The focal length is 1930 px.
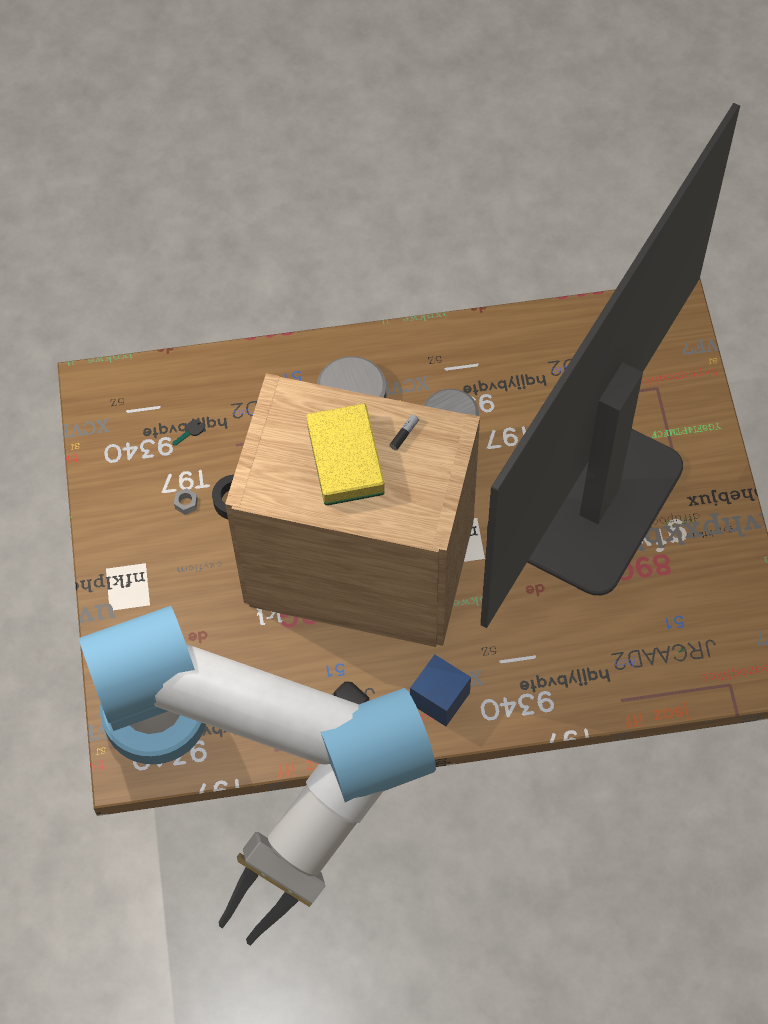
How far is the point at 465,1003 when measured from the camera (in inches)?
104.31

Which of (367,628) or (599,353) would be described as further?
(367,628)

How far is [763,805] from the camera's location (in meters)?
2.772

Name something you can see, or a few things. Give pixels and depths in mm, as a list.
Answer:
- battery (404, 432): 2065 mm
- sponge (345, 454): 2035 mm

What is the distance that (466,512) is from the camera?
2172mm

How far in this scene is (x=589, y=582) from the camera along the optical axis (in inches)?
88.98

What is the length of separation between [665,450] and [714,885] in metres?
0.722

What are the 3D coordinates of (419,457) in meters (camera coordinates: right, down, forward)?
(0.038, -0.058, 2.063)

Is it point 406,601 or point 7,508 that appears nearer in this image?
point 406,601

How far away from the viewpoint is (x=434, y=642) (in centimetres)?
222.5

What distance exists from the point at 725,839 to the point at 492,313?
854 mm

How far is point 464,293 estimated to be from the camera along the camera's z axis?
10.419 ft

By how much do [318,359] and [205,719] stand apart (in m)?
0.631

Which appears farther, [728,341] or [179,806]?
[728,341]

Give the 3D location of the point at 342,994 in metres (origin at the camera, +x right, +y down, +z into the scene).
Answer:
(-0.057, 0.664, 2.657)

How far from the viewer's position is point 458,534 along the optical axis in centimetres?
212.4

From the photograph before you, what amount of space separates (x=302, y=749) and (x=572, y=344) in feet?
2.415

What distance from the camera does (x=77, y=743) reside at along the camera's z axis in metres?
2.829
